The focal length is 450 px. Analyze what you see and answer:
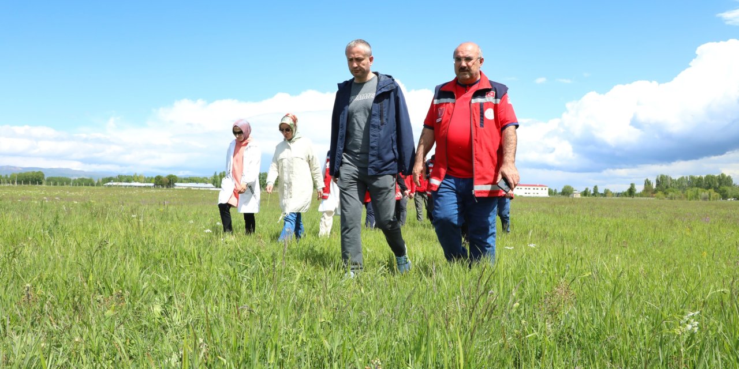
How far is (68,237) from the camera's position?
16.6ft

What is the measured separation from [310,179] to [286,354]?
570 cm

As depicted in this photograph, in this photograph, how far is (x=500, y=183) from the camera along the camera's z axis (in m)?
4.00

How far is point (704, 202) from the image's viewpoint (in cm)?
4819

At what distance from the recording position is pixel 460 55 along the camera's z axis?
4.05 metres

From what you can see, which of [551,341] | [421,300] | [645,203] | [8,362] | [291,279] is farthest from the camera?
[645,203]

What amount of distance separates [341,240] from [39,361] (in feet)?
9.18

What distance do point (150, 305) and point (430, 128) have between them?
2.89 meters

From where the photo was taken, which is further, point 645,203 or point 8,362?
point 645,203

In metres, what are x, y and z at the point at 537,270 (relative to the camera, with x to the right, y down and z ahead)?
(1.47, 0.75, 3.93)

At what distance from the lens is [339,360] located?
6.56ft

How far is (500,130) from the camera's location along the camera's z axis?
13.6ft

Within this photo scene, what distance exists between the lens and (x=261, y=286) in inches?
129

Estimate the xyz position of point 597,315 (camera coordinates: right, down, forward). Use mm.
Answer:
(1370, 787, 2713)

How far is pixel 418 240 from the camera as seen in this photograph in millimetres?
7453

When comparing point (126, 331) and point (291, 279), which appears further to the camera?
point (291, 279)

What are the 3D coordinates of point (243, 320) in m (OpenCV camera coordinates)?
(-0.62, 0.67, 2.23)

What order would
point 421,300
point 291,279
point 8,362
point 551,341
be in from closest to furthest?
point 8,362 < point 551,341 < point 421,300 < point 291,279

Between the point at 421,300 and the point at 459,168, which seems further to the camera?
the point at 459,168

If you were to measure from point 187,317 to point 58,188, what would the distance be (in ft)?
202

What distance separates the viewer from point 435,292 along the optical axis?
284 cm

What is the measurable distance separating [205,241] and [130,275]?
141cm

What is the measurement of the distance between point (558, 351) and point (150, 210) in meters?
11.4
